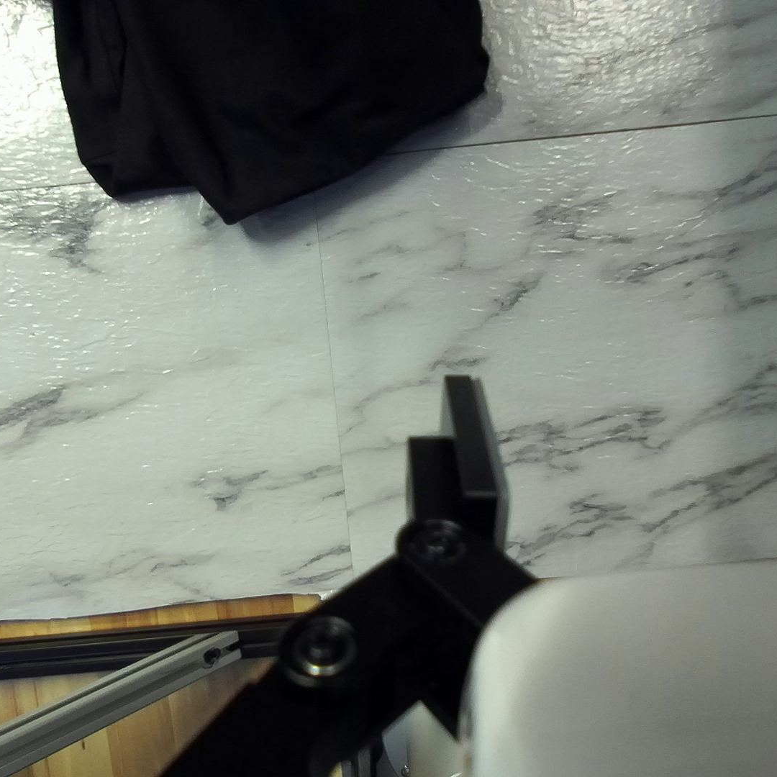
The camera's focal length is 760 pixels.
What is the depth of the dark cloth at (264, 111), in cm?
44.5
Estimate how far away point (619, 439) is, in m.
0.482
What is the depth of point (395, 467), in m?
0.484
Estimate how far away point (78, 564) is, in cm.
49.2
